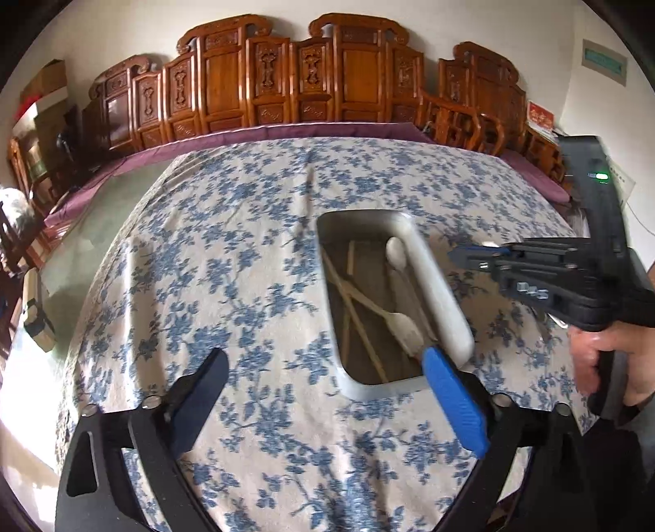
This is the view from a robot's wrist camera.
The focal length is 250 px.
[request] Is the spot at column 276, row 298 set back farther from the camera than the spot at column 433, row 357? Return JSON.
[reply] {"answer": true}
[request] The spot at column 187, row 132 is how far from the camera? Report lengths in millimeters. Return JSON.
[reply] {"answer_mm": 1087}
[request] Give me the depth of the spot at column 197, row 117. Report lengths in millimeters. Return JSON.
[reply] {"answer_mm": 1051}
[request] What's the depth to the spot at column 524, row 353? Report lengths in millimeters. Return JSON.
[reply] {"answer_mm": 230}
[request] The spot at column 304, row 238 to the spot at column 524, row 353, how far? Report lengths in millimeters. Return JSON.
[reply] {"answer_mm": 337}
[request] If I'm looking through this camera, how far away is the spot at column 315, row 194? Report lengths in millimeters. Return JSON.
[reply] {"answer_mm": 433}
